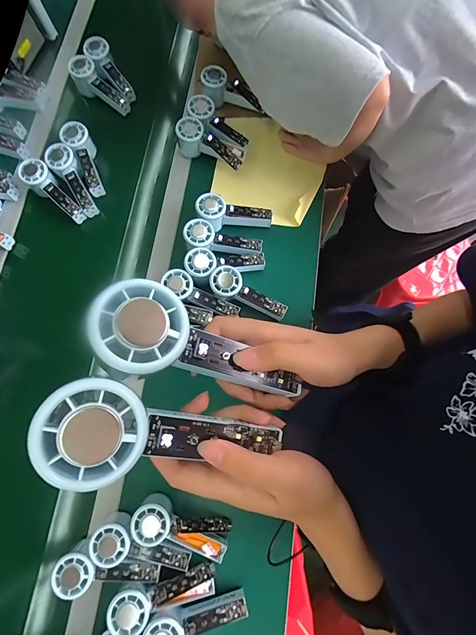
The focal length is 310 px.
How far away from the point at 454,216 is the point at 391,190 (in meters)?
0.123

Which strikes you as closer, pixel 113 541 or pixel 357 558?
pixel 357 558

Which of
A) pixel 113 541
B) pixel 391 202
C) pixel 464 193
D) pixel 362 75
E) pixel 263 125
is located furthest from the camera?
pixel 263 125

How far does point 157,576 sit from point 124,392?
1.516 ft

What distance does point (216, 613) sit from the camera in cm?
46.2

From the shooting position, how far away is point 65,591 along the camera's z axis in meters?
0.449

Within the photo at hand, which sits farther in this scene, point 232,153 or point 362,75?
point 232,153

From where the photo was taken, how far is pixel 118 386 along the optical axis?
179mm

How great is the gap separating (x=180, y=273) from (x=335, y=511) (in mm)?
447

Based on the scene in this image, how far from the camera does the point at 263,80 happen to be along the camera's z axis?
1.620 ft

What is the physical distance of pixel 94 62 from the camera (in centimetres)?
70.5

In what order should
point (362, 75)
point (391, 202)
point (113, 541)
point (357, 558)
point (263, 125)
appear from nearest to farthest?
point (357, 558)
point (362, 75)
point (113, 541)
point (391, 202)
point (263, 125)

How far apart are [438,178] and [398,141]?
94mm

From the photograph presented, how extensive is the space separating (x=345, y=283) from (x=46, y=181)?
31.19 inches

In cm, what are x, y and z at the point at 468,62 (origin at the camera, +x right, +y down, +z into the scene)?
(32.1, -35.4, 43.7)

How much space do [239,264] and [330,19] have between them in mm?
369

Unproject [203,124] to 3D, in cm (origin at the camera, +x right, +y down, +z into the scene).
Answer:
(-7.1, -40.1, 65.2)

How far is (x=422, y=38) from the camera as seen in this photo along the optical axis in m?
0.428

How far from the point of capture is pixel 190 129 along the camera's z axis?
64.0 centimetres

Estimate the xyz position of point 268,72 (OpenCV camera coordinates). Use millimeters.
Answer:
(47, -373, 478)

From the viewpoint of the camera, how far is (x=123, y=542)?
0.470 m

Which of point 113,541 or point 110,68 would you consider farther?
point 110,68

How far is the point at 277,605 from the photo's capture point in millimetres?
547
